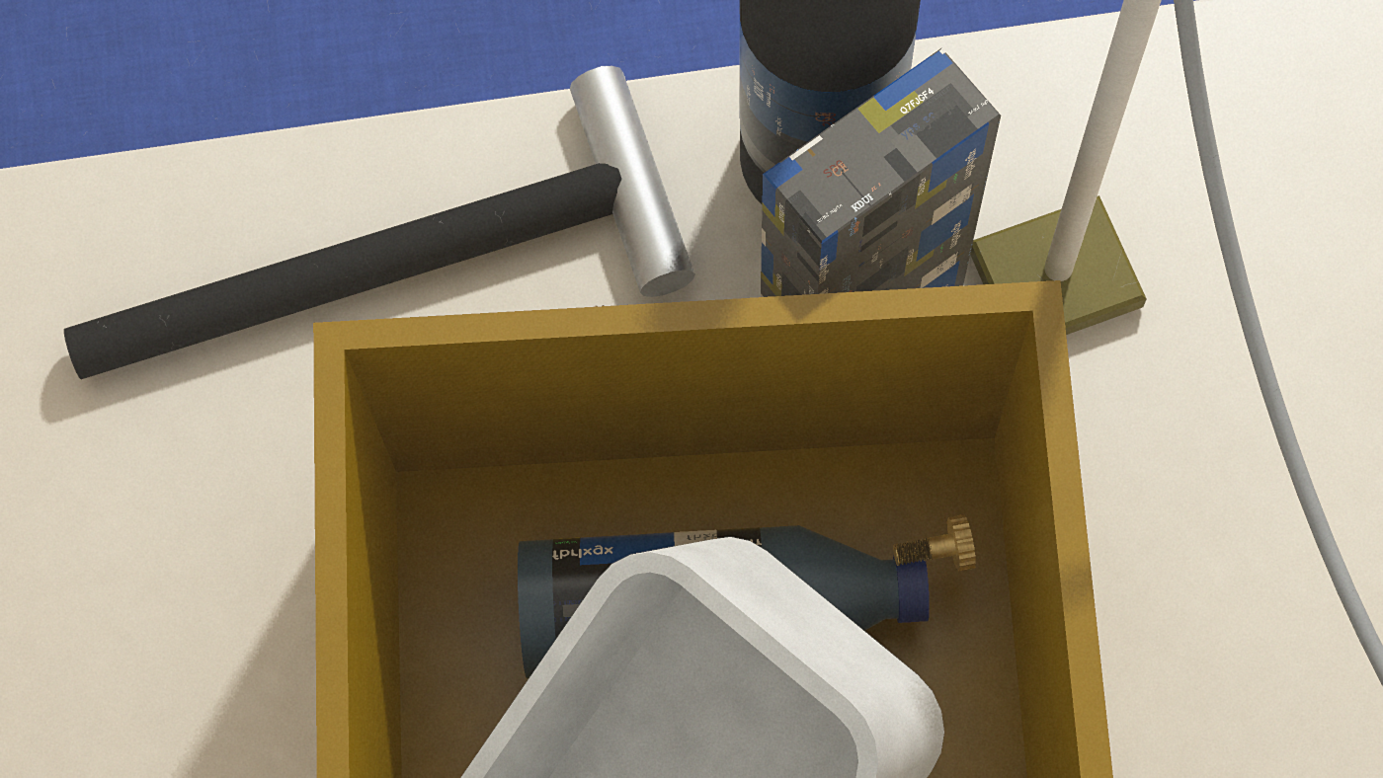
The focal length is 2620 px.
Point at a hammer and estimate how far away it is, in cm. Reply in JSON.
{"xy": [427, 244], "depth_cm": 121.8}
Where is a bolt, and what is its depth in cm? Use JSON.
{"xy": [941, 546], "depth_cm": 113.6}
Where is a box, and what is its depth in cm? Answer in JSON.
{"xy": [883, 191], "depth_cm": 104.0}
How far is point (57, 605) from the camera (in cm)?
119.1
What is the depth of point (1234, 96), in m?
1.262
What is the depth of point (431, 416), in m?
1.132
